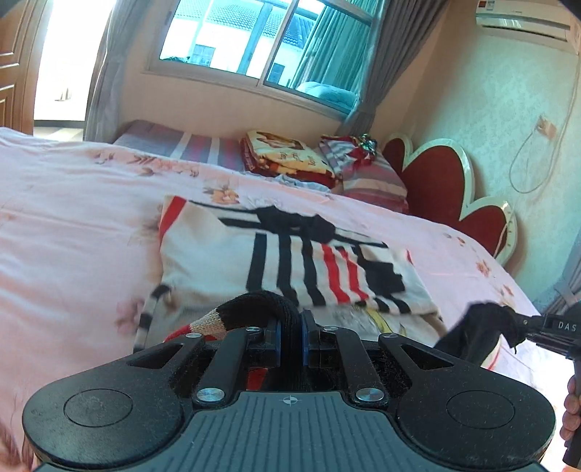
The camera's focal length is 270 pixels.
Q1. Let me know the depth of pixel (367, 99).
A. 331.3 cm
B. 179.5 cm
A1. B. 179.5 cm

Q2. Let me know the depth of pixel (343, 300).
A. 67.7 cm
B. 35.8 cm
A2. B. 35.8 cm

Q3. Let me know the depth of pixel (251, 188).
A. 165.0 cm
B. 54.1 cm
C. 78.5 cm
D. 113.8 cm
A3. B. 54.1 cm

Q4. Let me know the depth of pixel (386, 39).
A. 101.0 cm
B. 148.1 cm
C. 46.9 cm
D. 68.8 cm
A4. B. 148.1 cm

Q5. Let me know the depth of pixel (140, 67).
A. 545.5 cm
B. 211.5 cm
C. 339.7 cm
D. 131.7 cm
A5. D. 131.7 cm

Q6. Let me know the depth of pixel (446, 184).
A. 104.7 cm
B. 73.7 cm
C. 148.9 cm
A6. C. 148.9 cm

